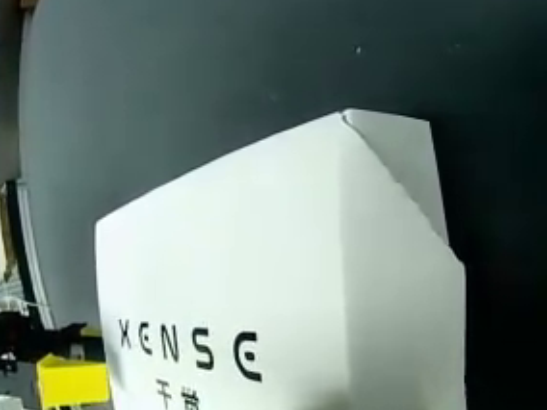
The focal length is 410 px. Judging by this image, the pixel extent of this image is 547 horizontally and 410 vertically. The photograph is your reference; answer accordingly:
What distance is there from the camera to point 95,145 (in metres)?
0.341

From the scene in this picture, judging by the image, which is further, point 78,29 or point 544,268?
point 78,29

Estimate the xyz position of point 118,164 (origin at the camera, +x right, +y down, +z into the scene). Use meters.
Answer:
(-0.122, -0.035, 0.302)

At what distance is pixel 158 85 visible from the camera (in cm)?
24.5

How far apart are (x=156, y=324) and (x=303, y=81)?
11.8 centimetres

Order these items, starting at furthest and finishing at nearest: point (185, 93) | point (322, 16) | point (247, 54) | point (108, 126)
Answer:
point (108, 126), point (185, 93), point (247, 54), point (322, 16)

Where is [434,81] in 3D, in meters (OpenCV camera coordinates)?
(0.049, -0.041, 0.118)

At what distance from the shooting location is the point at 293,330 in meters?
0.104

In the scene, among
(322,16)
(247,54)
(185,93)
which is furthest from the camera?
(185,93)

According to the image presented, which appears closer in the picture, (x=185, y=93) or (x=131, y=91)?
(x=185, y=93)

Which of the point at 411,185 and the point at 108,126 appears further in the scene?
the point at 108,126

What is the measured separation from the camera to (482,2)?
10.3cm

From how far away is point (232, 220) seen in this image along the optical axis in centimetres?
12.4

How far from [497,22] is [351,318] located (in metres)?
0.097

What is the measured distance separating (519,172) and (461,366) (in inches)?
2.49

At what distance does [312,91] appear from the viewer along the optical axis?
15.5 centimetres

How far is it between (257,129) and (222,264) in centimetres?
7.5

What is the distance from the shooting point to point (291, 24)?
0.160 meters

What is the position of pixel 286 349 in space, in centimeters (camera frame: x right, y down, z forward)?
(0.3, 3.9, 10.6)

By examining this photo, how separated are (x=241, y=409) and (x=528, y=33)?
14.9cm

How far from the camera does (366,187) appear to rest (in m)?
0.096

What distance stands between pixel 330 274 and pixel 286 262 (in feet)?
0.050

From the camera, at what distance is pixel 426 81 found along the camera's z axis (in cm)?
12.0
